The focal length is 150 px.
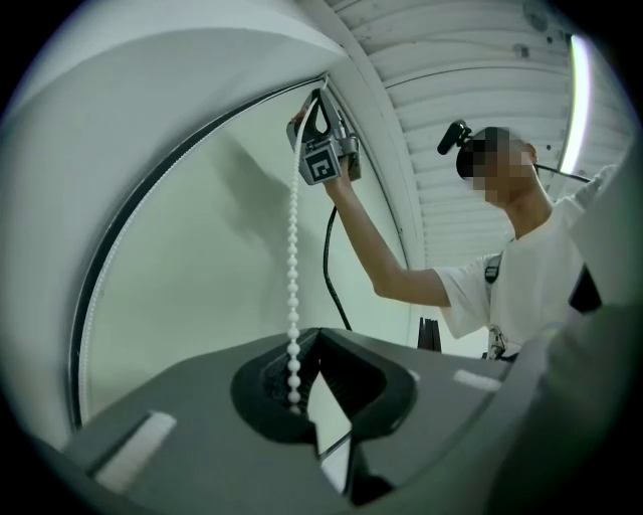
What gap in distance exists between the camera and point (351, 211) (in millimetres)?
295

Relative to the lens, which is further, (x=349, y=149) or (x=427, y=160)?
(x=427, y=160)

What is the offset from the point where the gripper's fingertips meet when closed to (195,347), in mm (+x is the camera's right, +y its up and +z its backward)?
(-201, -90, -63)

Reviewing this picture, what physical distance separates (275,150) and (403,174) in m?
1.232

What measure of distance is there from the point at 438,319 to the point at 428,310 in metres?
0.265

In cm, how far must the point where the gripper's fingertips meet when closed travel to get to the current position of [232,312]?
20.9

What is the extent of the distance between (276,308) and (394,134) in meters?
1.352

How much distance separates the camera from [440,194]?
4.409ft

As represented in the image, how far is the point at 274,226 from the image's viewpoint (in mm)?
326

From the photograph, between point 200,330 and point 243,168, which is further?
point 243,168

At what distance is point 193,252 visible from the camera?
0.635ft

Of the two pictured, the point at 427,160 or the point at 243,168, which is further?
the point at 427,160

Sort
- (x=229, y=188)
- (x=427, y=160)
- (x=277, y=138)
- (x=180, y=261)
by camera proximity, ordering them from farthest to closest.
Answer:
(x=427, y=160)
(x=277, y=138)
(x=229, y=188)
(x=180, y=261)

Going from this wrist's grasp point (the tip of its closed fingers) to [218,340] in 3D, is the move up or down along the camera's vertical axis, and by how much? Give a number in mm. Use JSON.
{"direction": "down", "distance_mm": 90}

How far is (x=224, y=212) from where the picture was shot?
0.238 metres

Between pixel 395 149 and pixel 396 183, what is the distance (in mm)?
321

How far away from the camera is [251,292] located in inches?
10.58

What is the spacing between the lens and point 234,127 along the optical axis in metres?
0.247

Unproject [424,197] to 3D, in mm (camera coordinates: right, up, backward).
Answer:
(1175, 645, -1457)

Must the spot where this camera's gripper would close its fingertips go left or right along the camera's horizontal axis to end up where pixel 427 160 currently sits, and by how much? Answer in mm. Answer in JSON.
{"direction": "right", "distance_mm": 985}

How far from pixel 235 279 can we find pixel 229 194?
0.156 meters

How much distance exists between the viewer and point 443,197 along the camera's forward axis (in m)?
1.357

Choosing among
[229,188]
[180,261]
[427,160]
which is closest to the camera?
[180,261]

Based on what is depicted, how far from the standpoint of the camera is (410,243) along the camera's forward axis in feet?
6.225

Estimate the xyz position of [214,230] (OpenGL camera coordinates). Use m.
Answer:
(-0.177, 0.040, -0.223)

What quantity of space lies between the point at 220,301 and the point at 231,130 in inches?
13.58

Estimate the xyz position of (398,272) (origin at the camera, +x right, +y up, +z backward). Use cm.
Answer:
(16.9, -3.7, -30.5)
